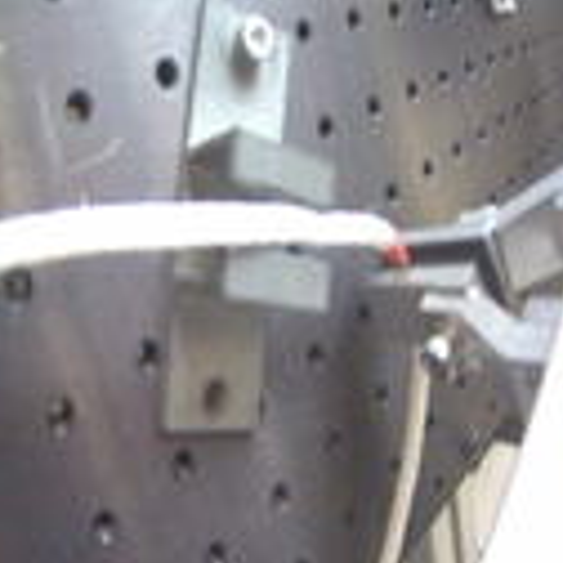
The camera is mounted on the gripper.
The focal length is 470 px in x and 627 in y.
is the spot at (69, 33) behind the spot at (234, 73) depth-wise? no
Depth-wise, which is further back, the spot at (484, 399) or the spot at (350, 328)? The spot at (484, 399), it's more distant.
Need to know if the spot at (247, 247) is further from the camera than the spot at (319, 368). no
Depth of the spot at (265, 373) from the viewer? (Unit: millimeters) It's about 137 mm away.
